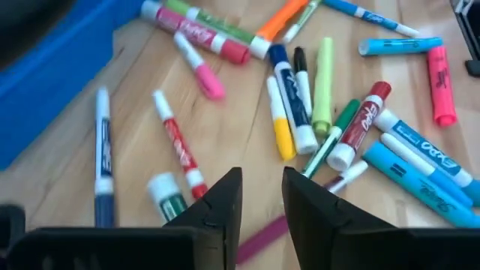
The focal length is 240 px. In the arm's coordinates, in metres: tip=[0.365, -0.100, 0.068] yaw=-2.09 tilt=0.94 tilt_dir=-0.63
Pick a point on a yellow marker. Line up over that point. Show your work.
Yellow marker: pixel (286, 145)
Where the gripper would land: (240, 222)
Error right in the picture ≈ 0.037 m
Error up in the picture ≈ 0.060 m
Picture right, in the arm's axes = (cos(yaw), sin(yaw)) = (cos(-2.09), sin(-2.09)) = (-0.496, -0.868)
Picture up, in the arm's axes = (-sin(yaw), cos(yaw)) = (0.868, -0.496)
Move = error right × picture right + error up × picture up = 0.037 × (-0.496, -0.868) + 0.060 × (0.868, -0.496) = (0.034, -0.062) m
Goal = tip + move = (0.365, -0.100) + (0.034, -0.062) = (0.399, -0.162) m
Distance to move = √(0.034² + (-0.062)²) = 0.071 m
Lined up before moving (within 0.02 m)? 0.071 ≥ 0.02, so no
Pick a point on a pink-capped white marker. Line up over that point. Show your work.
Pink-capped white marker: pixel (211, 85)
Where the gripper would land: (240, 222)
Error right in the picture ≈ -0.029 m
Error up in the picture ≈ 0.113 m
Picture right, in the arm's axes = (cos(yaw), sin(yaw)) = (cos(-2.09), sin(-2.09)) = (-0.496, -0.868)
Picture up, in the arm's axes = (-sin(yaw), cos(yaw)) = (0.868, -0.496)
Move = error right × picture right + error up × picture up = -0.029 × (-0.496, -0.868) + 0.113 × (0.868, -0.496) = (0.112, -0.031) m
Goal = tip + move = (0.365, -0.100) + (0.112, -0.031) = (0.477, -0.131) m
Distance to move = √(0.112² + (-0.031)²) = 0.116 m
Lined up before moving (within 0.02 m)? 0.116 ≥ 0.02, so no
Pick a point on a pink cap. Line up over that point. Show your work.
Pink cap: pixel (439, 70)
Where the gripper would land: (240, 222)
Error right in the picture ≈ 0.231 m
Error up in the picture ≈ 0.175 m
Picture right, in the arm's axes = (cos(yaw), sin(yaw)) = (cos(-2.09), sin(-2.09)) = (-0.496, -0.868)
Picture up, in the arm's axes = (-sin(yaw), cos(yaw)) = (0.868, -0.496)
Move = error right × picture right + error up × picture up = 0.231 × (-0.496, -0.868) + 0.175 × (0.868, -0.496) = (0.037, -0.287) m
Goal = tip + move = (0.365, -0.100) + (0.037, -0.287) = (0.402, -0.387) m
Distance to move = √(0.037² + (-0.287)²) = 0.289 m
Lined up before moving (within 0.02 m)? 0.289 ≥ 0.02, so no
